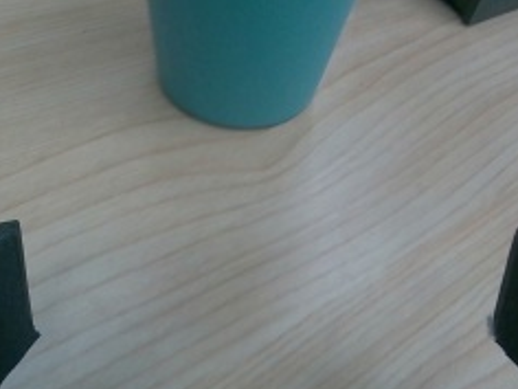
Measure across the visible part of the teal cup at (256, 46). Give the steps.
Real size: about 5.7 cm
Endpoints: (154, 46), (334, 46)
Apparent size = 334 - 154 = 180 px
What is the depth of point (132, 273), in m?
0.130
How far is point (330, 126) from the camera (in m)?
0.169
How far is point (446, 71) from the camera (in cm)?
19.3
